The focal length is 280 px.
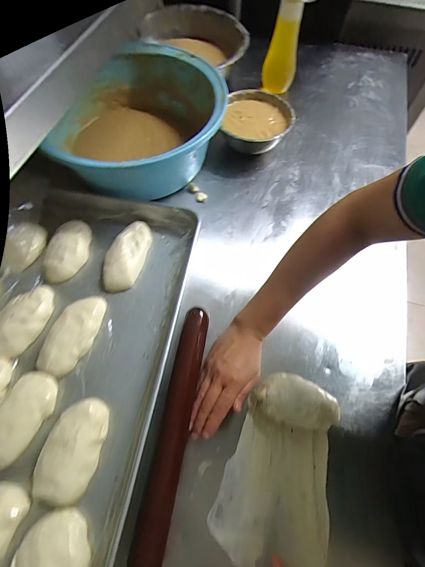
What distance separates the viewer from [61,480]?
35.5 cm

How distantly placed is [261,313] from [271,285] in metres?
0.04

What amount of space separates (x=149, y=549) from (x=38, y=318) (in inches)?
13.81

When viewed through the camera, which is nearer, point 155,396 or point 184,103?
point 155,396

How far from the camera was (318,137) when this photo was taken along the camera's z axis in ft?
2.22

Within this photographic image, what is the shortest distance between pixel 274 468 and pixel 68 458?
271 mm

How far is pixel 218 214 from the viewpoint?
0.57 meters

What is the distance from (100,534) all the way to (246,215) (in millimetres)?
541

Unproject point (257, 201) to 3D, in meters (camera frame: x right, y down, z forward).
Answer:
(0.093, -0.172, 0.595)

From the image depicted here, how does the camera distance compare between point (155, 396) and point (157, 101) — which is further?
point (157, 101)

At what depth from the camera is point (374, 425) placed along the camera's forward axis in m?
0.41

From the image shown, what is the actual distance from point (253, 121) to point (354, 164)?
24.4 centimetres

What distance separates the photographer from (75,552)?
13.12 inches

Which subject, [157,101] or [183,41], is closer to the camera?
[157,101]

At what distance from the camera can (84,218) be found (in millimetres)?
561

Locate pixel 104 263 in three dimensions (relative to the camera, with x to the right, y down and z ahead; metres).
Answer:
(-0.188, -0.035, 0.497)

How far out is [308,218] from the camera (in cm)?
57.4

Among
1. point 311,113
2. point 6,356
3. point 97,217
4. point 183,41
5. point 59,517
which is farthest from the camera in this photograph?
point 183,41

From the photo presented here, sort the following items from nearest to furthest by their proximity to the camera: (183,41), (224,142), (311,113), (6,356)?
(6,356) → (224,142) → (311,113) → (183,41)

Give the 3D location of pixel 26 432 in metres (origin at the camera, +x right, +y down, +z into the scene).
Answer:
(-0.248, 0.199, 0.378)

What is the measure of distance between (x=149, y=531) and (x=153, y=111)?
0.81 meters

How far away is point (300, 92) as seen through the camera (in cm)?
76.7

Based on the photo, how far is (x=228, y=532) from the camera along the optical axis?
0.35 metres
